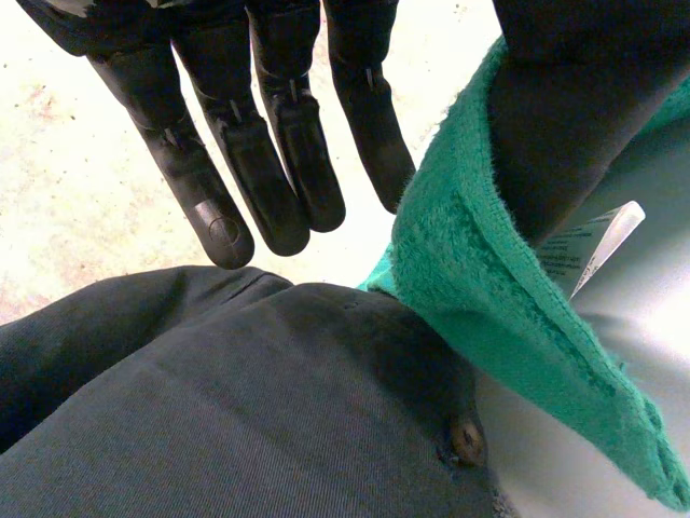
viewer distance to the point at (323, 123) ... 58.5 centimetres
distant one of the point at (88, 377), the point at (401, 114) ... the point at (401, 114)
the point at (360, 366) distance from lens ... 13.3 centimetres
